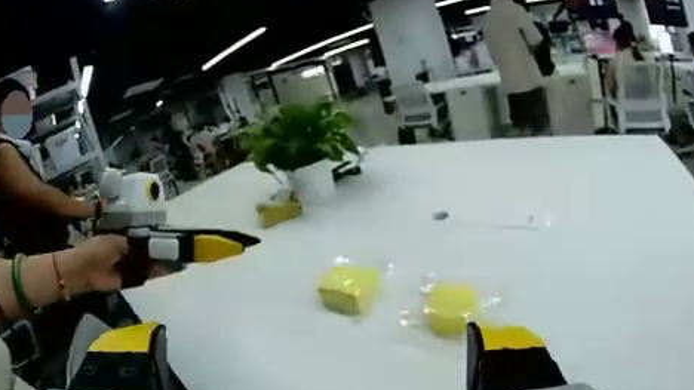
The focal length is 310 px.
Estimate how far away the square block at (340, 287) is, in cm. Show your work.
Physical size ≈ 10.0 cm
Edge pixels: (318, 283), (376, 294)
Size in the image = √((376 - 318)² + (294 - 283)²) = 59 px
Depth = focal length × physical size / size in the image = 310 × 10.0 / 59 = 52.5 cm
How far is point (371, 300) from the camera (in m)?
0.492
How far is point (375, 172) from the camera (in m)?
1.124
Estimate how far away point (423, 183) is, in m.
0.894
